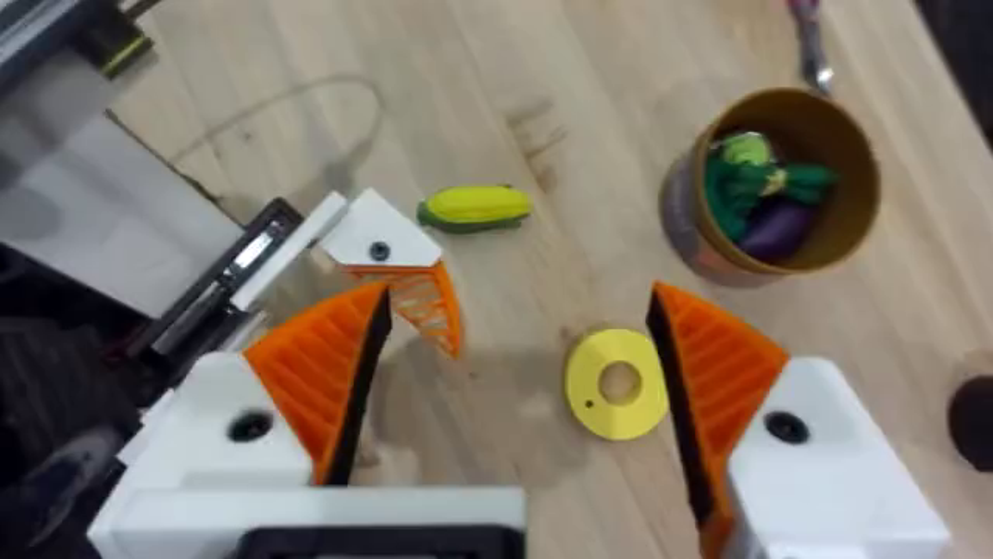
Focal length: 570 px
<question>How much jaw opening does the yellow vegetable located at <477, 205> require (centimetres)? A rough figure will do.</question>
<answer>4 centimetres.</answer>
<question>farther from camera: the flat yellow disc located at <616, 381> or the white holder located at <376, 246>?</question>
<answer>The flat yellow disc.</answer>
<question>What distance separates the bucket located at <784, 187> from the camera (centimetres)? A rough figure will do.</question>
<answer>43 centimetres.</answer>
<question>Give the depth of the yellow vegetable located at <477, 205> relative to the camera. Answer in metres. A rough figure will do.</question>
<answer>0.45 metres.</answer>
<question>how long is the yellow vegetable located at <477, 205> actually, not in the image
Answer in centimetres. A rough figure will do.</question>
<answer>9 centimetres.</answer>
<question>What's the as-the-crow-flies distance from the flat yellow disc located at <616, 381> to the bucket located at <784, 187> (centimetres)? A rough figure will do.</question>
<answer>20 centimetres.</answer>
